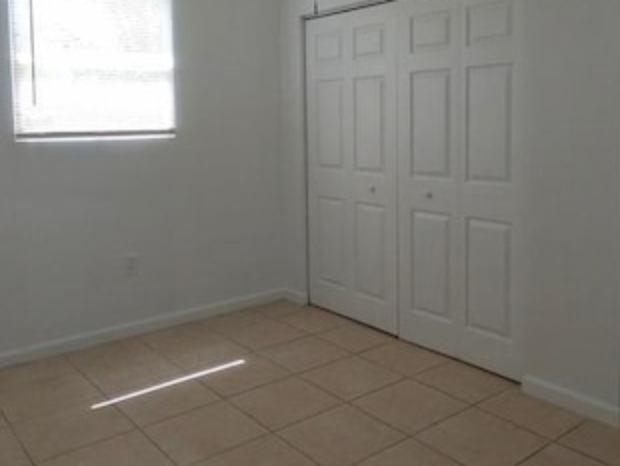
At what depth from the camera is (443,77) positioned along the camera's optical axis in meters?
3.31

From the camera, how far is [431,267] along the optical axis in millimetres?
3606

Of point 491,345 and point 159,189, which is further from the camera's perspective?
point 159,189

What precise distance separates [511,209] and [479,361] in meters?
0.89

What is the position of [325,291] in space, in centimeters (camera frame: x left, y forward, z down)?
(-12, 447, 40)

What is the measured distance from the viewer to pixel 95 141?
3.80 m

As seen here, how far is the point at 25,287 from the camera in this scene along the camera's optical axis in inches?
146

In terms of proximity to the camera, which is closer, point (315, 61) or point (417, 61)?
point (417, 61)

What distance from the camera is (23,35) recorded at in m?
3.49

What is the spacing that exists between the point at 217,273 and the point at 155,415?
1.47 metres

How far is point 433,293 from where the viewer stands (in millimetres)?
3617

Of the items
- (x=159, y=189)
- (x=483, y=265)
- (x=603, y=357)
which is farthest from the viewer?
(x=159, y=189)

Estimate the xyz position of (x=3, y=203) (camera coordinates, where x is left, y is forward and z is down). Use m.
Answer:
(1.73, 3.57, -0.19)

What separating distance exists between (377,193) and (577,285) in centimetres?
145

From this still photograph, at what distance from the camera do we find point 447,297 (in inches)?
139

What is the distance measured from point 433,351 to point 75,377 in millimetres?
2027

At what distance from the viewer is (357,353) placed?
3.70 metres

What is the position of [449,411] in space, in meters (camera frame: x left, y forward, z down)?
(-0.67, 2.97, 0.84)

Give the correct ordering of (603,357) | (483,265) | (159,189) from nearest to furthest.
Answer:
(603,357) → (483,265) → (159,189)

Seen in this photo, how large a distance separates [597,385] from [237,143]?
9.12ft

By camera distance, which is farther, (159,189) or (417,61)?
(159,189)

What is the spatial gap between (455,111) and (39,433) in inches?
102

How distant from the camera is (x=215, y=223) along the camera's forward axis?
437cm
